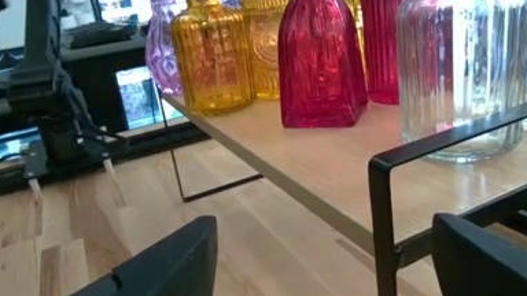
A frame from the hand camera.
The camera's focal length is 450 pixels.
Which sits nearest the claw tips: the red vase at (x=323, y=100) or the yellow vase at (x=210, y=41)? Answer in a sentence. The red vase is nearest.
